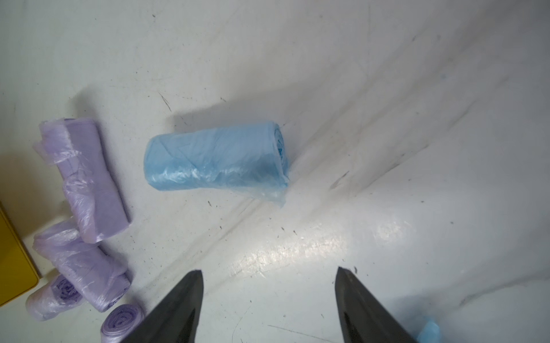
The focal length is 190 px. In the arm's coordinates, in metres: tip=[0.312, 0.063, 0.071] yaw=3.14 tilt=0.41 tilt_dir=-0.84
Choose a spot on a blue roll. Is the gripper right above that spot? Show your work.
Blue roll: pixel (235, 157)
Where the gripper would land: (290, 229)
Offset right in the image ~ -0.027 m
Offset up in the image ~ 0.055 m
Image right, in the arm's axes = (cos(yaw), sin(yaw)) = (cos(3.14), sin(3.14)) = (-1.000, 0.002)
Image up, in the arm's axes = (-sin(yaw), cos(yaw)) = (-0.002, -1.000)
Move = offset right * image right + offset up * image up = -0.027 * (-1.000, 0.002) + 0.055 * (-0.002, -1.000) = (0.027, -0.055) m
Target = tip + move = (0.312, 0.063) + (0.027, -0.055) = (0.339, 0.008) m
Length of the move = sqrt(0.027**2 + (-0.055)**2) = 0.061 m
Lined up (within 0.02 m)? 0.061 >= 0.02, so no
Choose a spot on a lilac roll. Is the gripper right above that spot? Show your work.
Lilac roll: pixel (96, 275)
Where the gripper would land: (290, 229)
Offset right in the image ~ -0.190 m
Offset up in the image ~ -0.062 m
Image right, in the arm's axes = (cos(yaw), sin(yaw)) = (cos(3.14), sin(3.14)) = (-1.000, 0.002)
Image up, in the arm's axes = (-sin(yaw), cos(yaw)) = (-0.002, -1.000)
Move = offset right * image right + offset up * image up = -0.190 * (-1.000, 0.002) + (-0.062) * (-0.002, -1.000) = (0.190, 0.062) m
Target = tip + move = (0.312, 0.063) + (0.190, 0.062) = (0.502, 0.125) m
Length of the move = sqrt(0.190**2 + 0.062**2) = 0.200 m
Lined up (within 0.02 m)? 0.200 >= 0.02, so no
